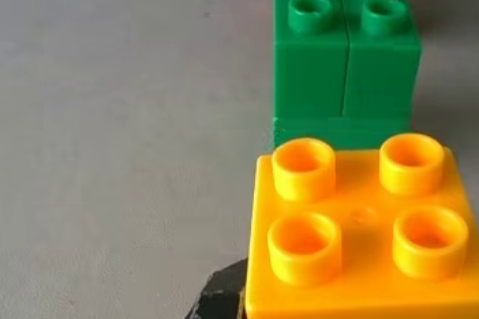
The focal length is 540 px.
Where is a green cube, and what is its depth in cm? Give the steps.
Location: (310, 19)
Endpoints: (274, 40), (347, 40)
Apparent span = 347 - 274 = 73 px
Real span ≈ 1.5 cm
Depth = focal length * real span / apparent span = 540 * 1.5 / 73 = 11.1 cm
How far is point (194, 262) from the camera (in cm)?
11.4
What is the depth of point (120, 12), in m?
0.190
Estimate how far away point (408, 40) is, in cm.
10.9
